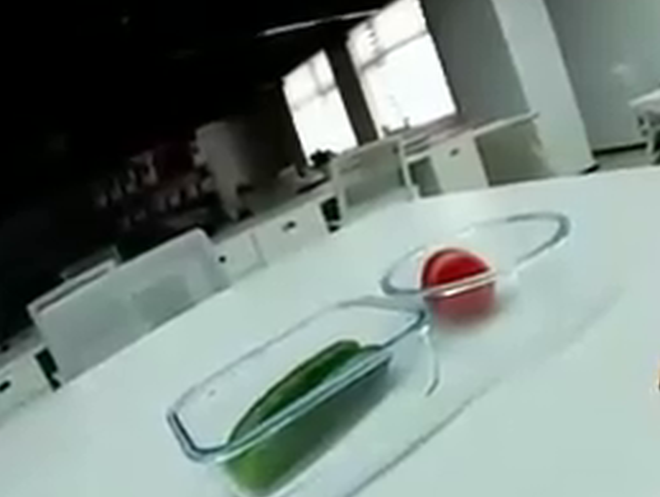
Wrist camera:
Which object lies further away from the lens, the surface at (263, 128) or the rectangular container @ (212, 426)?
the surface at (263, 128)
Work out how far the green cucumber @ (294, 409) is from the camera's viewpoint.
approx. 1.0 ft
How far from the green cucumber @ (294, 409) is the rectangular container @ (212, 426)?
approx. 0.3 ft
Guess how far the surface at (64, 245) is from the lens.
approx. 11.8 ft
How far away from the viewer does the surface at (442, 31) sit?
approx. 14.3 ft
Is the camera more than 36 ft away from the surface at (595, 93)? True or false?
false
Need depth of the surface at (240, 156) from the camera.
approx. 14.6 ft
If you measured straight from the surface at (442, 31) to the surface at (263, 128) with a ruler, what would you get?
approx. 5.7 ft
